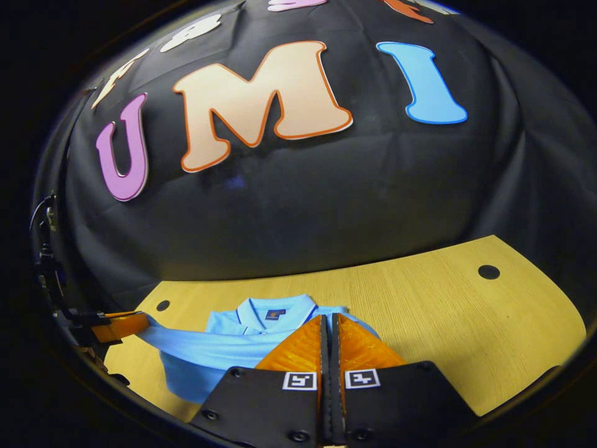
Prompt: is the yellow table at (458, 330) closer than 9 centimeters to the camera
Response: no

